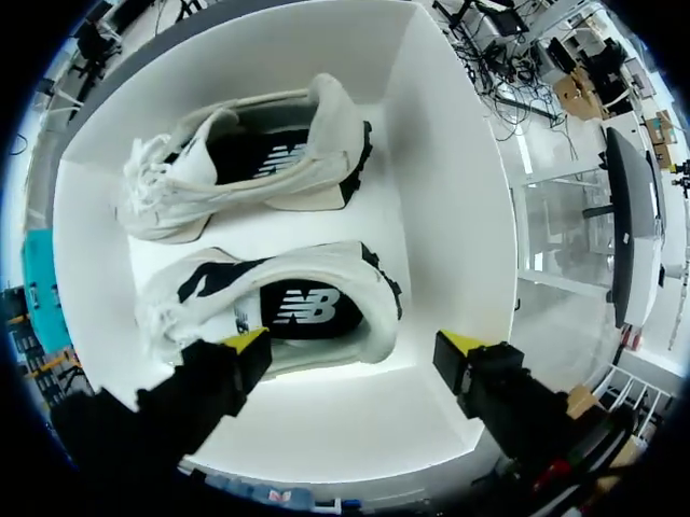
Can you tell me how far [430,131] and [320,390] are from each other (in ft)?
0.835

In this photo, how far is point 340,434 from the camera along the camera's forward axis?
0.143 m

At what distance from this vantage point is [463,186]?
11.1cm

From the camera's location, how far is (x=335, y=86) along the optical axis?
10.0cm

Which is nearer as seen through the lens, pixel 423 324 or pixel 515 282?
pixel 515 282

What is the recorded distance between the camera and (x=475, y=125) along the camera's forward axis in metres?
0.085

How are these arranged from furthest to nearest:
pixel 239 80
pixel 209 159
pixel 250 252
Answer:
pixel 250 252 → pixel 239 80 → pixel 209 159

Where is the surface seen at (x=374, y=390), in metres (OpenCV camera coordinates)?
(0.025, 0.139, 0.199)

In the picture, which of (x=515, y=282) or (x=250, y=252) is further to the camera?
(x=250, y=252)

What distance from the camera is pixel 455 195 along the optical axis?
0.122 meters

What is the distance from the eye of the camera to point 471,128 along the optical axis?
8.9cm

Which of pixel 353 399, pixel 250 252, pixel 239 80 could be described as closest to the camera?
pixel 239 80

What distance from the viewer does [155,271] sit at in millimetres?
211

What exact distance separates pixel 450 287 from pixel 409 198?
89 mm

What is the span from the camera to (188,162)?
0.109 meters

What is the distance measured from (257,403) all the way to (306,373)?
6.8cm

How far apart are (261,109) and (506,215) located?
172 mm

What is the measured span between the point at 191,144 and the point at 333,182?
109mm

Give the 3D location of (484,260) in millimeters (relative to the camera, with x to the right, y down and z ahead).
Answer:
(71, 4, 106)

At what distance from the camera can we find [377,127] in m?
0.210

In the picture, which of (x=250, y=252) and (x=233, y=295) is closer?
(x=233, y=295)

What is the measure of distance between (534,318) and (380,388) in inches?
60.06

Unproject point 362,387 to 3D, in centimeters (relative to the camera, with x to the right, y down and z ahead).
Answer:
(1.3, 13.9, 20.6)
